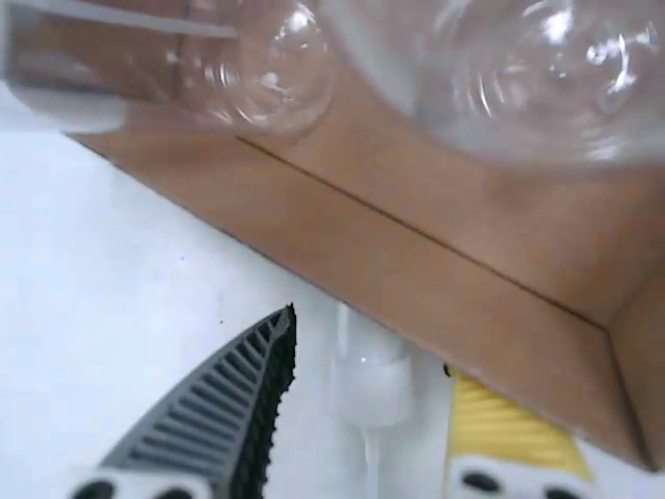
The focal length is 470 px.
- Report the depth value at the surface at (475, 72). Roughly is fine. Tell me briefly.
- Close to 11 centimetres.
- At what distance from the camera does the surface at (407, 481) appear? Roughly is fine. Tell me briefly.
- 14 centimetres.
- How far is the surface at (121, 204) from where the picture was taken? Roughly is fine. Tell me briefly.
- Roughly 17 centimetres from the viewpoint.
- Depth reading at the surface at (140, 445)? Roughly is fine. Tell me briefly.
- 8 centimetres.
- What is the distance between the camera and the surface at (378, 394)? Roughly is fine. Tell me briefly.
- It's about 12 centimetres away.
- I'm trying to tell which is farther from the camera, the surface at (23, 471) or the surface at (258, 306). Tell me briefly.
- The surface at (23, 471) is further away.
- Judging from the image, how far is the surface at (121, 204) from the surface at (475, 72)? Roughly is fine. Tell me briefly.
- Straight line: 13 centimetres.
